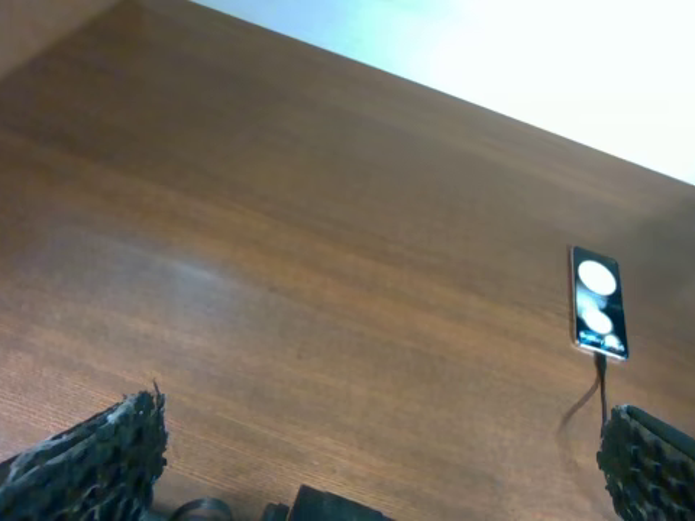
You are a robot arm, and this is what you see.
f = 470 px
Q1. From the camera's point of view, is the spot at pixel column 546, row 379 or the spot at pixel column 647, row 216 farther away? Return JSON.
A1. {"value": "spot at pixel column 647, row 216"}

Q2. Give an estimate of the distance between the spot at pixel column 449, row 436 and the spot at pixel column 647, row 216. Use m. Return JSON.
A2. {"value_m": 0.539}

Q3. Is the spot at pixel column 52, row 492 in excess of 0.055 m from the lens? Return JSON.
A3. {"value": true}

Q4. What's the camera depth reading for the spot at pixel column 530, row 225? Use m. Return JSON.
A4. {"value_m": 0.660}

Q5. Depth estimate for the spot at pixel column 270, row 359, please. Use m. Return JSON.
A5. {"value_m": 0.472}

